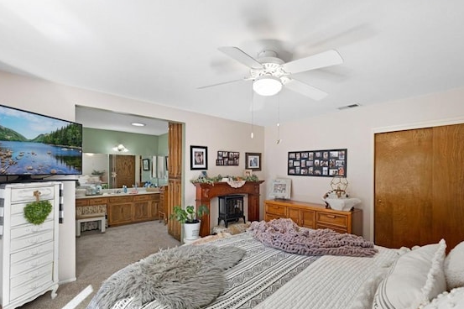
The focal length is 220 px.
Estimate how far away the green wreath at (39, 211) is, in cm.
210.7
